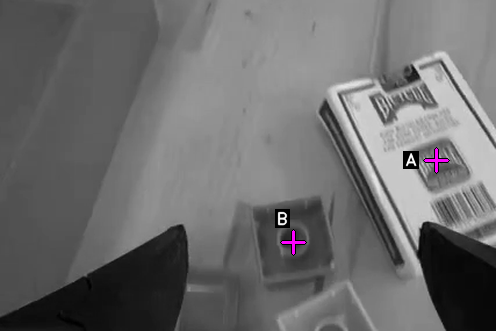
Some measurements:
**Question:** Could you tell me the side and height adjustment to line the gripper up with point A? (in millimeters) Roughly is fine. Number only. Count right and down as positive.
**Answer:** 58, -8

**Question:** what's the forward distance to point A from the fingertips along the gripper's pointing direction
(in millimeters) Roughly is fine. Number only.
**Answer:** 62

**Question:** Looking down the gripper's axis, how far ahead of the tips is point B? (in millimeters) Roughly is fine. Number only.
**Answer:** 39

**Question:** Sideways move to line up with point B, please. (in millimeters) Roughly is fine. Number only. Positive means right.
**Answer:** -4

